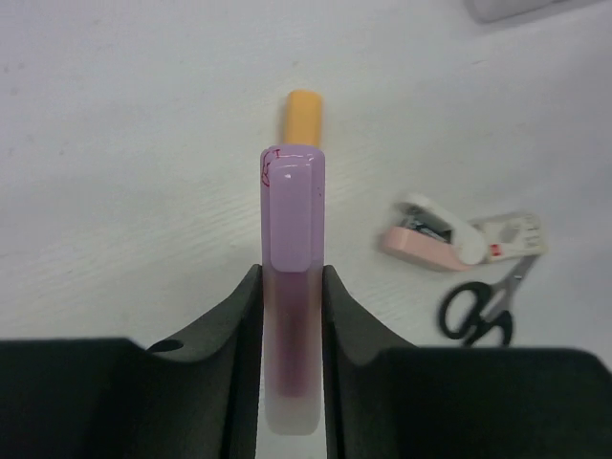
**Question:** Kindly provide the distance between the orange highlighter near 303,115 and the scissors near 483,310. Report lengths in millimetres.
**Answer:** Around 187 millimetres, point to point.

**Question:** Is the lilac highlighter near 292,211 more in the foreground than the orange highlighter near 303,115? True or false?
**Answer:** True.

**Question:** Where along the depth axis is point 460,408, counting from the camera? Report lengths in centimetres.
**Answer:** Close to 3.2 centimetres.

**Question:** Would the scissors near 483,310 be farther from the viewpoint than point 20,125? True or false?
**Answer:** True.

